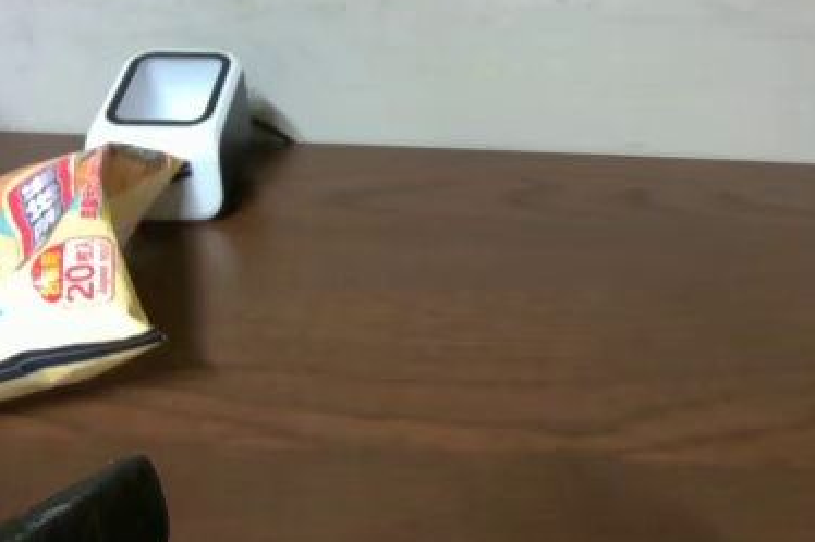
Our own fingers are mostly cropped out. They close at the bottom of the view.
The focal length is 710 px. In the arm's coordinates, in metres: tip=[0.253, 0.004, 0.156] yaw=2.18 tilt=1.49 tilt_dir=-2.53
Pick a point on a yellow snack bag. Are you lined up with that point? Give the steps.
Yellow snack bag: at (44, 321)
Spot straight below the gripper: below the picture
Offset right in the picture ≈ -0.203 m
Offset up in the picture ≈ 0.184 m
Picture right, in the arm's axes = (cos(yaw), sin(yaw)) = (cos(2.18), sin(2.18)) = (-0.572, 0.820)
Picture up, in the arm's axes = (-sin(yaw), cos(yaw)) = (-0.820, -0.572)
Move = offset right · picture right + offset up · picture up = -0.203 · (-0.572, 0.820) + 0.184 · (-0.820, -0.572) = (-0.035, -0.272) m
Goal = tip + move = (0.253, 0.004) + (-0.035, -0.272) = (0.218, -0.268) m
Distance to move = √((-0.035)² + (-0.272)²) = 0.274 m
Lined up (within 0.02 m)? 0.274 ≥ 0.02, so no
